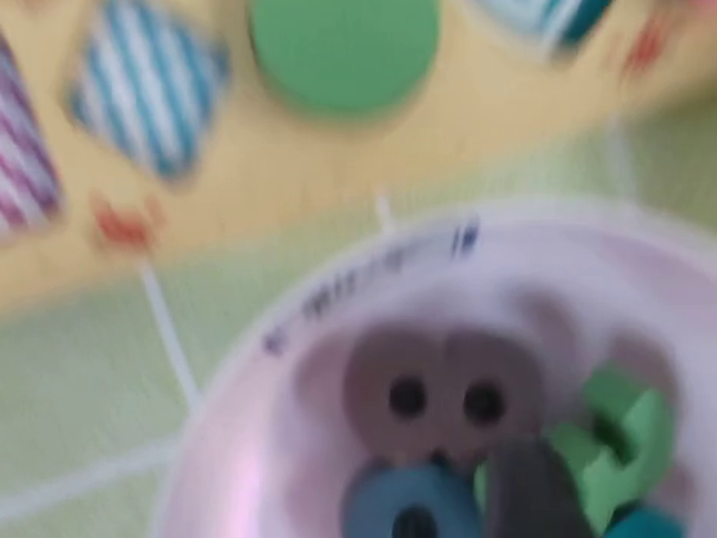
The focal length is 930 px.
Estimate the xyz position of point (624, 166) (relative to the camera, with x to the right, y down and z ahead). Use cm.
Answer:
(5.6, -2.1, 19.7)

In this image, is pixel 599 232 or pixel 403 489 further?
pixel 403 489

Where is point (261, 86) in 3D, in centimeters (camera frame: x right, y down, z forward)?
(-1.9, -3.6, 18.6)

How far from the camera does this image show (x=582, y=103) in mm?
191

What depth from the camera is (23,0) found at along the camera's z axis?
7.14 inches

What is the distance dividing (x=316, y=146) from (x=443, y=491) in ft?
0.24

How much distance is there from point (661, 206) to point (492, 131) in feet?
0.13

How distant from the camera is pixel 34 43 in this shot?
18.3 centimetres

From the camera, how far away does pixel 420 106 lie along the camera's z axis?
0.19m

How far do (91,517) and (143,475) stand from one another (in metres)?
0.01

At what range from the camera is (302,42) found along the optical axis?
0.18 metres

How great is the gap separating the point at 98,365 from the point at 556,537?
130 mm

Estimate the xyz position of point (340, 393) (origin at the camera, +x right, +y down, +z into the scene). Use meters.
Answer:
(-0.004, 0.025, 0.184)

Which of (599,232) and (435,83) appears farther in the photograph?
(435,83)

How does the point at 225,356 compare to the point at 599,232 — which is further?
the point at 225,356

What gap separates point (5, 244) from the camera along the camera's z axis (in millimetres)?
187

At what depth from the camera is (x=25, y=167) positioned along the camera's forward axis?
7.31 inches

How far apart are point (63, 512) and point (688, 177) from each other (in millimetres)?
149

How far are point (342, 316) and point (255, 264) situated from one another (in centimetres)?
2.9

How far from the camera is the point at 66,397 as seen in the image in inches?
7.60

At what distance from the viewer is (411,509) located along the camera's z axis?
0.604ft
